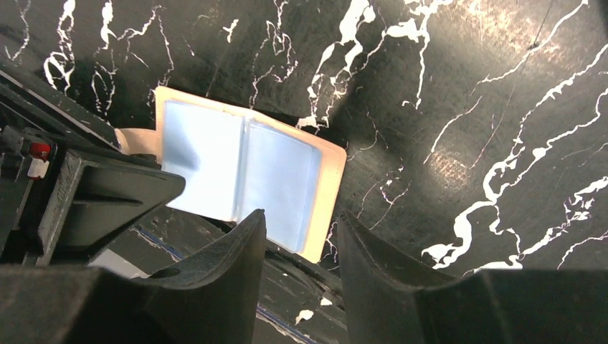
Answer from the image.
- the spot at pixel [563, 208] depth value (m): 0.201
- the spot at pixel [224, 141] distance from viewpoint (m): 0.240
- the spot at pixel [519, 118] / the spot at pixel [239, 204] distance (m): 0.209
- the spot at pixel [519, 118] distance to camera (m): 0.187
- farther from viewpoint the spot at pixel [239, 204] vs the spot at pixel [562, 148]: spot at pixel [239, 204]
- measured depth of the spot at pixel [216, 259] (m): 0.084
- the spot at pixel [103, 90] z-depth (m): 0.261
